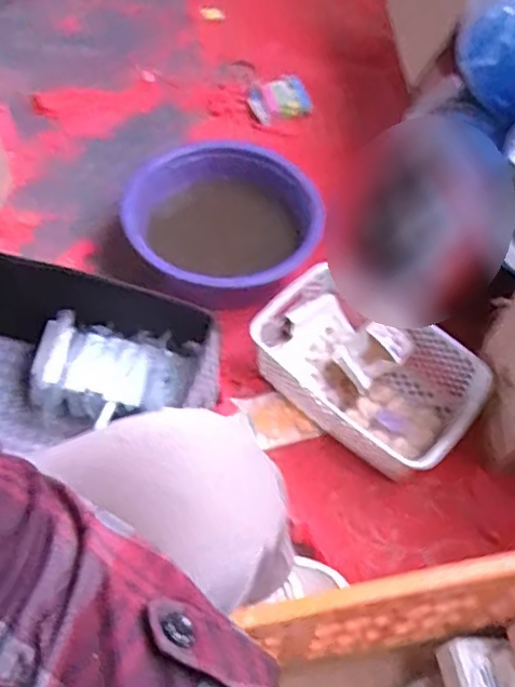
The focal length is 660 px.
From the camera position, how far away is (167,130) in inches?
50.16

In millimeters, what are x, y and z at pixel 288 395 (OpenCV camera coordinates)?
(45, 75, 935)

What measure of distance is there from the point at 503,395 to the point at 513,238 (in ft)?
0.72

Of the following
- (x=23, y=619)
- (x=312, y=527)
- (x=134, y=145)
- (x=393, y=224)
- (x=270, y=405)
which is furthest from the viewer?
(x=134, y=145)

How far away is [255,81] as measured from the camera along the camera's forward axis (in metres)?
1.45

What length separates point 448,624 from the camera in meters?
0.65

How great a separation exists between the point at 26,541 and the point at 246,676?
11.6 centimetres

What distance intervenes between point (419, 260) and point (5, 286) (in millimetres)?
587

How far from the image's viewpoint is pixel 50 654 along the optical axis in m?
0.28

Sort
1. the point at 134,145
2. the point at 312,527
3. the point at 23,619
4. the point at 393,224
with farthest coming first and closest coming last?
the point at 134,145
the point at 393,224
the point at 312,527
the point at 23,619

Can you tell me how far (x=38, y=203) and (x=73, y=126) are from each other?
10.14 inches

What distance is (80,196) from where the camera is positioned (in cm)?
114.9

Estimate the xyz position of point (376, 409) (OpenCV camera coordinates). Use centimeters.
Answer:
(16.4, 9.2, 90.4)

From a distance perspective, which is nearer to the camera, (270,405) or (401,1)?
(270,405)

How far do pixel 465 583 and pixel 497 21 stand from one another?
67.2 cm

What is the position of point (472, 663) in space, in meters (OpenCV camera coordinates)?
(0.218, 0.325, 0.652)

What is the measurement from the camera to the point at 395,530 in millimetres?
856

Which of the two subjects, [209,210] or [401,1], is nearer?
[209,210]

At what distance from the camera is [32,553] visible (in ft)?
0.96

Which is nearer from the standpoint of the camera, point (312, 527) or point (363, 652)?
point (363, 652)

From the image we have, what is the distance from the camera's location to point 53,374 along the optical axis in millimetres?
855

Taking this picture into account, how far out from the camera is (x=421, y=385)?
3.113ft

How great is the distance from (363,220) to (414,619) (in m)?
0.66
